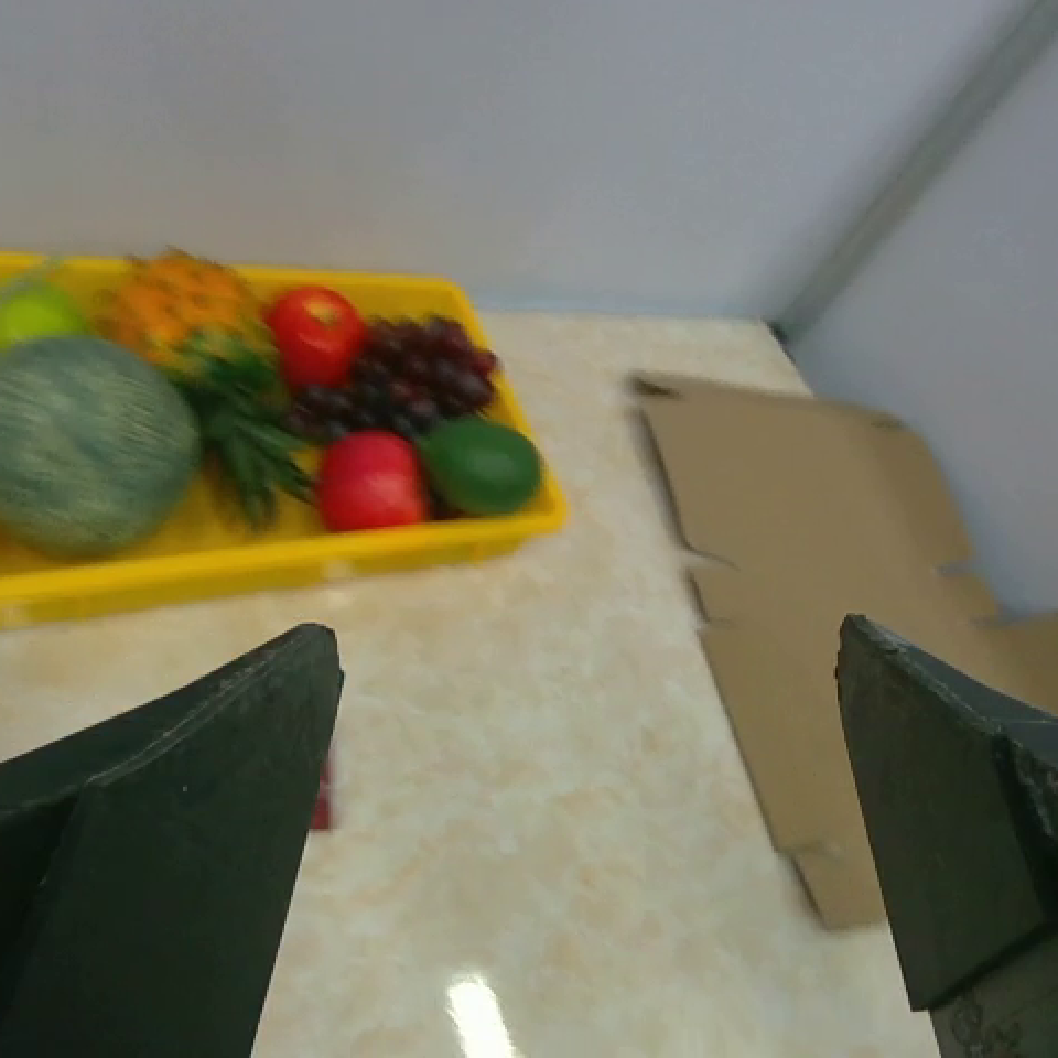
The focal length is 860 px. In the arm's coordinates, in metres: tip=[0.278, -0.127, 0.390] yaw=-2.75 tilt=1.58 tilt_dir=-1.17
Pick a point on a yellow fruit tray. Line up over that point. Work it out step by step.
Yellow fruit tray: pixel (201, 556)
Going straight down, the gripper lands at: (260, 1032)
Gap right in the picture ≈ -0.093 m
Gap up in the picture ≈ 0.209 m
Picture right, in the arm's axes = (cos(yaw), sin(yaw)) = (cos(-2.75), sin(-2.75)) = (-0.924, -0.382)
Picture up, in the arm's axes = (-sin(yaw), cos(yaw)) = (0.382, -0.924)
Move = gap right · picture right + gap up · picture up = -0.093 · (-0.924, -0.382) + 0.209 · (0.382, -0.924) = (0.166, -0.158) m
New position = tip + move = (0.278, -0.127) + (0.166, -0.158) = (0.444, -0.285) m
Length of the move = √(0.166² + (-0.158)²) = 0.229 m
Lined up before the move (within 0.02 m)? 0.229 ≥ 0.02, so no
